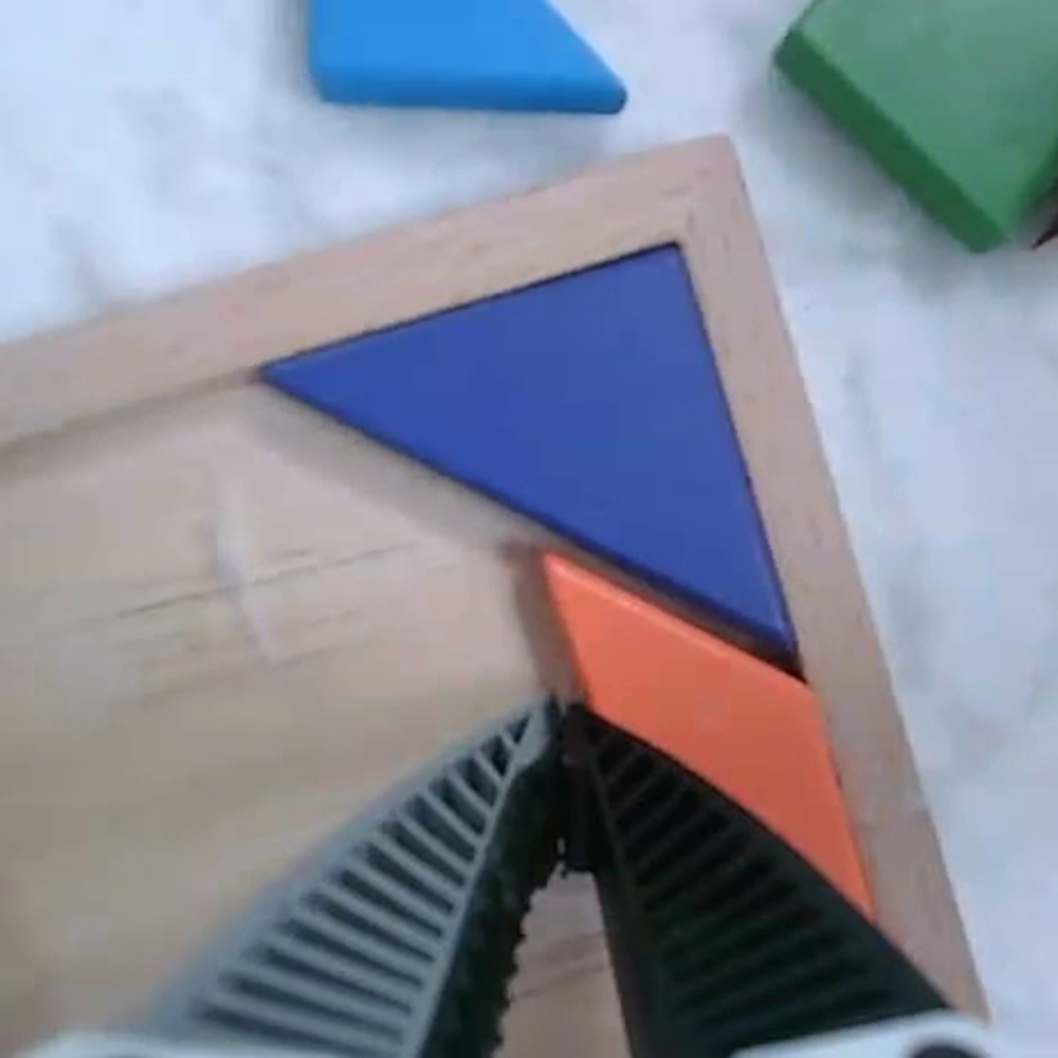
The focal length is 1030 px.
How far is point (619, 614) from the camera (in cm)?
11.7
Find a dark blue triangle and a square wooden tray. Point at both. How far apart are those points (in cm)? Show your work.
Dark blue triangle: pixel (564, 413), depth ~ 11.7 cm
Square wooden tray: pixel (793, 495), depth ~ 12.1 cm
Gap in the image plane ~ 2.8 cm
Depth gap = 12.1 - 11.7 = 0.4 cm
Total distance = sqrt(gap in the image plane**2 + depth gap**2) = sqrt(2.8**2 + 0.4**2) = 2.8 cm
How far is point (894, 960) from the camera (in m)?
0.087
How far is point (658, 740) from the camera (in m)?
0.120
